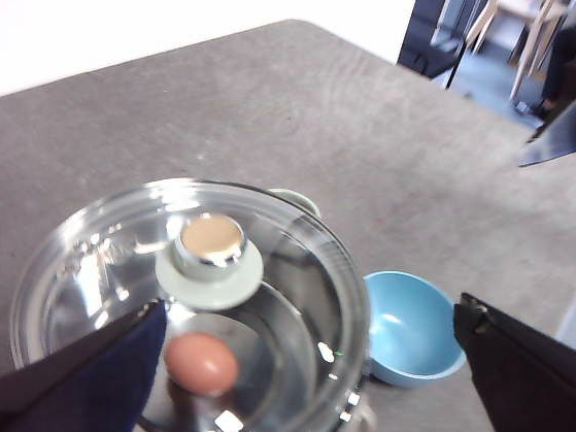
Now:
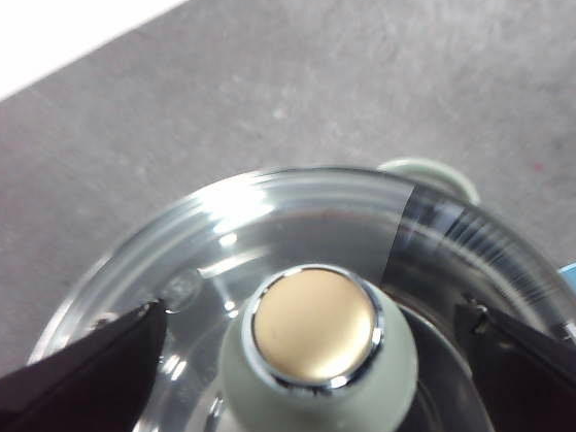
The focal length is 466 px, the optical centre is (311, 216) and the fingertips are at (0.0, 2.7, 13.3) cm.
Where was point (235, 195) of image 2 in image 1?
[171, 191]
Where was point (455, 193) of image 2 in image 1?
[305, 209]
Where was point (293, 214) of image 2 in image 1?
[209, 210]
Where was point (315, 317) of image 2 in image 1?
[214, 237]
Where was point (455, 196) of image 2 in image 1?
[304, 209]
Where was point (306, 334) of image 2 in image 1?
[208, 243]
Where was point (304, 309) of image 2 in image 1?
[209, 234]
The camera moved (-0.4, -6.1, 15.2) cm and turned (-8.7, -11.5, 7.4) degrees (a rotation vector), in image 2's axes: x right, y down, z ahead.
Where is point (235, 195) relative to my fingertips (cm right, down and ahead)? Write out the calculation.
Match in image 1: (171, 191)
Lens distortion: small
Corrected for the turn = (171, 191) rotated by (8.7, 11.5, -7.4) degrees = (260, 133)
Disparity in y = 133 - 195 = -62 px
Pixels from centre = 133 - 216 = -83 px
Depth = (focal length * move down - pixels from centre * move ahead) / disparity = (466 * (-6.1) - (-83) * 15.2) / (-62) = (-2842.6 - (-1261.6)) / (-62) = -1581 / (-62) = 25.5 cm
Right of the camera = (x - centre x) * depth / focal length = (235 - 311) * 25.5 / 466 = -4.2 cm
Down from the camera = (y - centre y) * depth / focal length = (195 - 216) * 25.5 / 466 = -1.1 cm
From the fingertips = (right, down, depth) - fingertips = (-4.2, -1.1, 25.5) - (0.0, 2.7, 13.3) = (-4.2, -3.8, 12.2) cm
If I closed now, would that point be between the fingertips? no
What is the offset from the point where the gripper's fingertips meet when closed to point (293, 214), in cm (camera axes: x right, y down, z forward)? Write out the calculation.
Match in image 1: (209, 210)
Lens distortion: small
Corrected for the turn = (209, 210) rotated by (8.7, 11.5, -7.4) degrees = (299, 147)
Disparity in y = 147 - 214 = -67 px
Pixels from centre = 147 - 216 = -69 px
Depth = (focal length * move down - pixels from centre * move ahead) / disparity = (466 * (-6.1) - (-69) * 15.2) / (-67) = (-2842.6 - (-1048.8)) / (-67) = -1793.8 / (-67) = 26.8 cm
Right of the camera = (x - centre x) * depth / focal length = (293 - 311) * 26.8 / 466 = -1.0 cm
Down from the camera = (y - centre y) * depth / focal length = (214 - 216) * 26.8 / 466 = -0.1 cm
From the fingertips = (right, down, depth) - fingertips = (-1.0, -0.1, 26.8) - (0.0, 2.7, 13.3) = (-1.0, -2.8, 13.5) cm
If I closed now, would that point be between the fingertips? no
